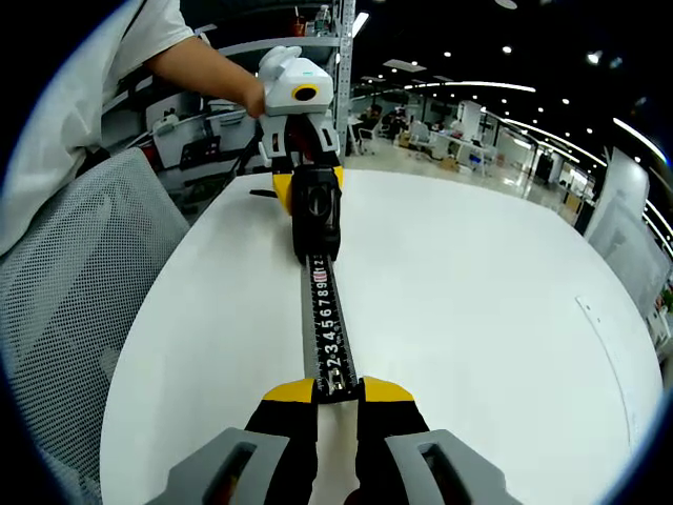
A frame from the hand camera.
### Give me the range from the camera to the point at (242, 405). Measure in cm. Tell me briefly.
Relative to the camera, the point at (242, 405) sits at a depth of 11.2 centimetres.

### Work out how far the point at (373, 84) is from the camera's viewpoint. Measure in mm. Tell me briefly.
Measured from the camera, the point at (373, 84) is 4075 millimetres away.

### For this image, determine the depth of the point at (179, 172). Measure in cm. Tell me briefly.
In camera coordinates, the point at (179, 172) has a depth of 96.9 centimetres.

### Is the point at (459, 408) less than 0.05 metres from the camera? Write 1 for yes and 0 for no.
0

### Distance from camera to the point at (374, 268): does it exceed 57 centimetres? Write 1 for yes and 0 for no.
0

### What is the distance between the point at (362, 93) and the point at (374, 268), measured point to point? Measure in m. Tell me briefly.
A string stretched from the point at (362, 93) to the point at (374, 268) would measure 5.880 metres.

